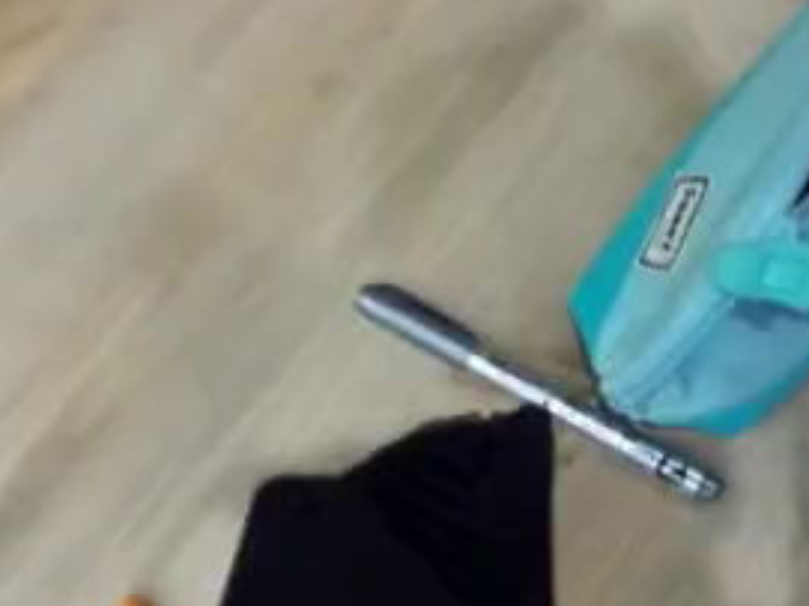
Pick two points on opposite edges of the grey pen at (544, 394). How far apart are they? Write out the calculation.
True span ≈ 14.0 cm
Edges: (361, 290), (719, 494)
Span in pixels = sqrt((719 - 361)^2 + (494 - 290)^2) = 412 px
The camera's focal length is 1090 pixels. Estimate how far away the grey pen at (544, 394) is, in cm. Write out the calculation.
Depth = focal length * true span / span in pixels = 1090 * 14.0 / 412 = 37.0 cm
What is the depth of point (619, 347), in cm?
34.6
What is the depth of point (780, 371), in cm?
35.2
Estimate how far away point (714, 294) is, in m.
0.296
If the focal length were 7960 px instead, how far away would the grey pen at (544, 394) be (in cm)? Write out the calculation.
Depth = focal length * true span / span in pixels = 7960 * 14.0 / 412 = 270.5 cm
